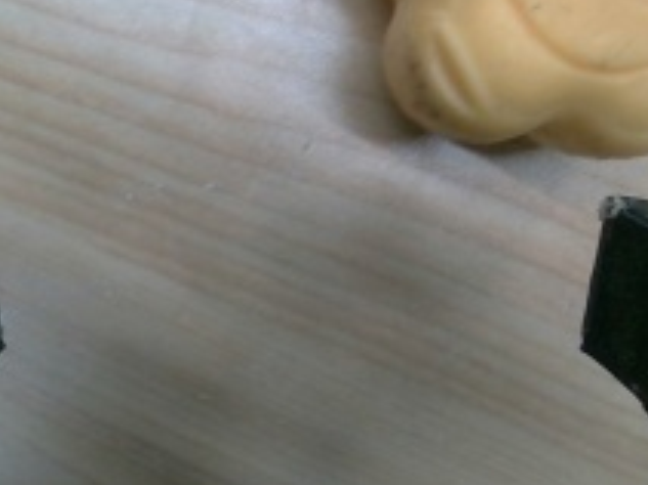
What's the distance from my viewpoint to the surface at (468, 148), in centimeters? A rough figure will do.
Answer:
Approximately 13 cm
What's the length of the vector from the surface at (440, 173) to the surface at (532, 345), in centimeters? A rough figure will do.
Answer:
Approximately 4 cm
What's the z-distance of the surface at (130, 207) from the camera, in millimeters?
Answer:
Approximately 121 mm
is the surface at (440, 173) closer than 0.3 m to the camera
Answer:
Yes
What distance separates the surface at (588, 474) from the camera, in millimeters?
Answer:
Approximately 151 mm
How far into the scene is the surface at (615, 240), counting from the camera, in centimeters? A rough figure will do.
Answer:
Approximately 9 cm
